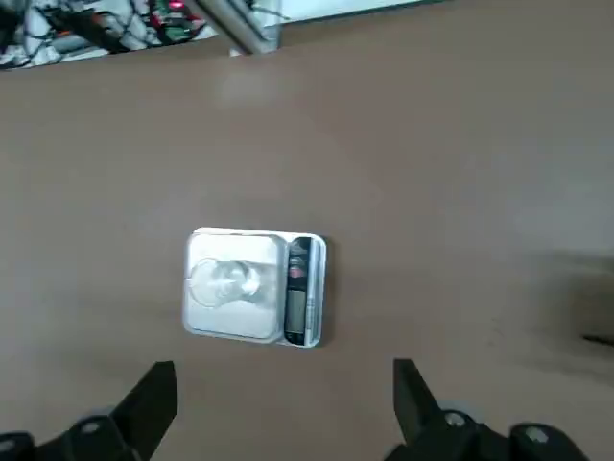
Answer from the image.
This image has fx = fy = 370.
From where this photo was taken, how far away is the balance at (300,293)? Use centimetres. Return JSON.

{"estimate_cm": 48.4}

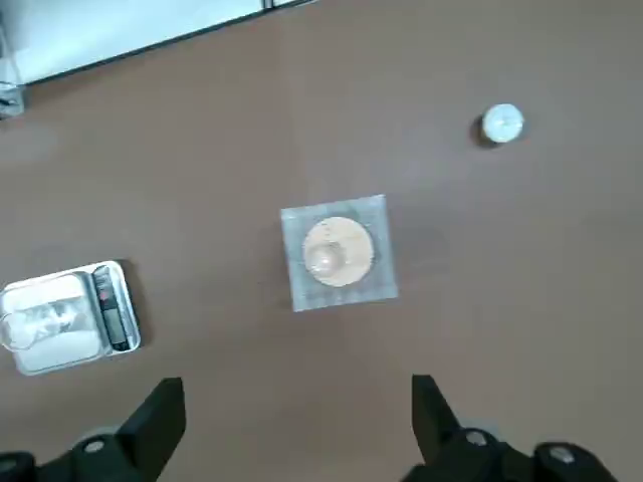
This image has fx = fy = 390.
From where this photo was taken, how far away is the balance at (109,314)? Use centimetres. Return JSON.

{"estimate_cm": 61.1}

